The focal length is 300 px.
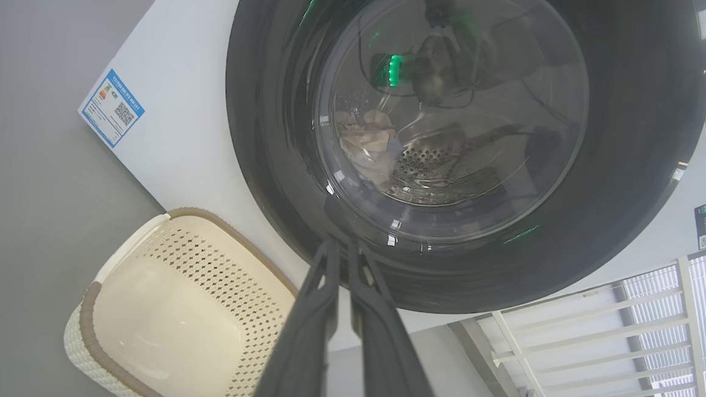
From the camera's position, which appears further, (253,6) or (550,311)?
(550,311)

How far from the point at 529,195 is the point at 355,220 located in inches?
8.83

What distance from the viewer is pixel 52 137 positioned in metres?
0.432

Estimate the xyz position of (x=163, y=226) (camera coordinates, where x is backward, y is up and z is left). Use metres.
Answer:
(-0.390, -0.037, 0.251)

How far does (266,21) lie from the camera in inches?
12.44

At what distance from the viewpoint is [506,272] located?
15.10 inches

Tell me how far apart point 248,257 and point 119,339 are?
20.3cm

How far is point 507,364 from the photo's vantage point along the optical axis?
156.1cm

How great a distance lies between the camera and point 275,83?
0.343m

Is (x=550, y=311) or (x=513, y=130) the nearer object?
(x=513, y=130)

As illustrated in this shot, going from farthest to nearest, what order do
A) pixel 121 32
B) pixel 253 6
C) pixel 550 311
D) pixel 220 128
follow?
pixel 550 311 → pixel 121 32 → pixel 220 128 → pixel 253 6

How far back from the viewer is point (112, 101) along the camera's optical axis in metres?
0.433

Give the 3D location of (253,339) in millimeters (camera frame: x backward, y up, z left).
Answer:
(-532, -259, 183)

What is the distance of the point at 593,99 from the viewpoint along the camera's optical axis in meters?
0.308

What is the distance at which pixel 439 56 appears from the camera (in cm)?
34.8

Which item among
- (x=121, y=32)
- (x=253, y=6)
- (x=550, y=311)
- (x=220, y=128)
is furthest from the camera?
(x=550, y=311)

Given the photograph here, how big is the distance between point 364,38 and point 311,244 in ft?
0.874

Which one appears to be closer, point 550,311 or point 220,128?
point 220,128

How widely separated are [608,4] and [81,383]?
68.6 centimetres

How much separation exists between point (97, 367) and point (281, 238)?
24.4cm

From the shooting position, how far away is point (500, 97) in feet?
1.145

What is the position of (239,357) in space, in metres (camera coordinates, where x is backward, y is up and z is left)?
(-0.516, -0.285, 0.203)

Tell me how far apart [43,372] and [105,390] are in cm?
7.2
